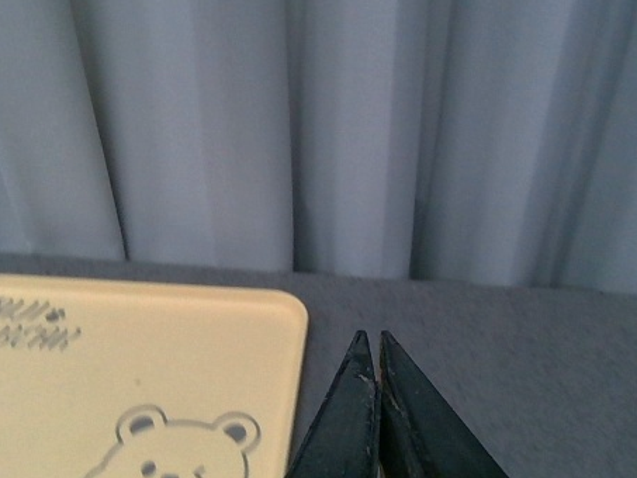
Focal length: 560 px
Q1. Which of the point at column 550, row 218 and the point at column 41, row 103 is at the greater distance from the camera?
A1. Farther: the point at column 550, row 218

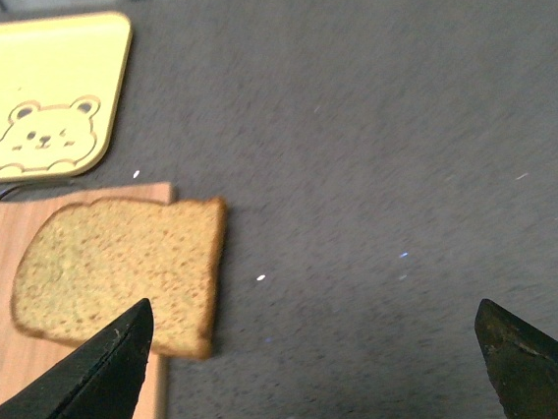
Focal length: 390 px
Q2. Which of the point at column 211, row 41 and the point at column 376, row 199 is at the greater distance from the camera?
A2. Farther: the point at column 211, row 41

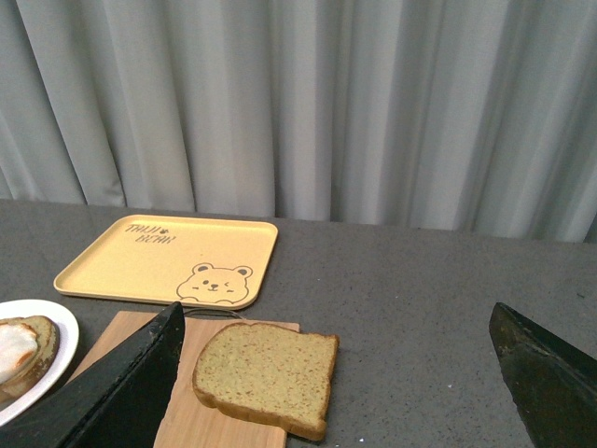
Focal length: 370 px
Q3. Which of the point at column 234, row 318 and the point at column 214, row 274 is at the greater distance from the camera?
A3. Farther: the point at column 214, row 274

